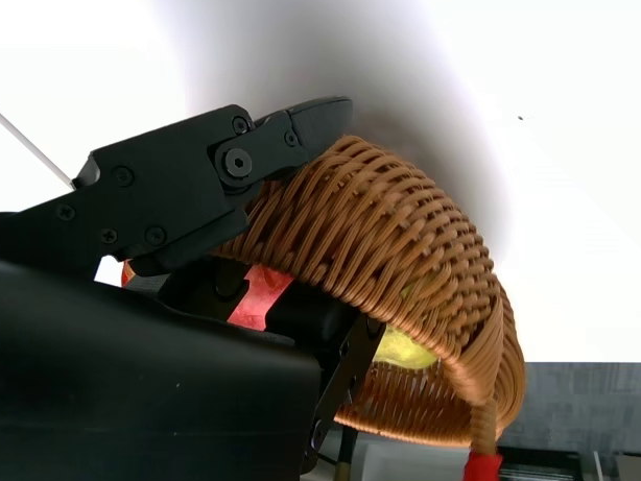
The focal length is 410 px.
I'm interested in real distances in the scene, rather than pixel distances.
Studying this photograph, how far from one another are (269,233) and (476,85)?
0.385 feet

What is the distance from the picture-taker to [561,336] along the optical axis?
0.300m

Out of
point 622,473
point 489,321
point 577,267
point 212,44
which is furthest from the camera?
point 622,473

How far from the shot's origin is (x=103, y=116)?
0.220m

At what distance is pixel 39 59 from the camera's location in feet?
0.666

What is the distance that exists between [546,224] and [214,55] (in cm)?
18.9

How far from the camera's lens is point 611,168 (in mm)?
189

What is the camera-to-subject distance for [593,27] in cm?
14.8

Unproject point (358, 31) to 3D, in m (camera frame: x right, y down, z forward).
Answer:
(0.015, -0.083, 0.165)

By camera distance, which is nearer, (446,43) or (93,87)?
(446,43)

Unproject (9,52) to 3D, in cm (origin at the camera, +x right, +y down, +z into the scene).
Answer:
(-15.4, -9.3, 20.3)

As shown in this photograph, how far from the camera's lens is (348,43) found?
169 mm

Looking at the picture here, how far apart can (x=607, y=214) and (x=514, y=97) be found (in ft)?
0.289

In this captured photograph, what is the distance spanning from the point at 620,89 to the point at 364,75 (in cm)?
10.2

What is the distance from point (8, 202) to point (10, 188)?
2.2 cm

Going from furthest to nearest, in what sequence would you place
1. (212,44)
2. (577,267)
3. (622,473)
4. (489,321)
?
(622,473) → (577,267) → (212,44) → (489,321)

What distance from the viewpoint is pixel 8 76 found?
21.3cm

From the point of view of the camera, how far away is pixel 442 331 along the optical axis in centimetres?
13.2

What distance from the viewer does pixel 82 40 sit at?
19.0 cm

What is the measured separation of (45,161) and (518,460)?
10.455 feet

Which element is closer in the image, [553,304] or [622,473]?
[553,304]

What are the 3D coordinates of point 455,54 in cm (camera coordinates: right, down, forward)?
(5.4, -7.4, 16.5)

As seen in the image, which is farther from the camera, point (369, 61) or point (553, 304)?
point (553, 304)
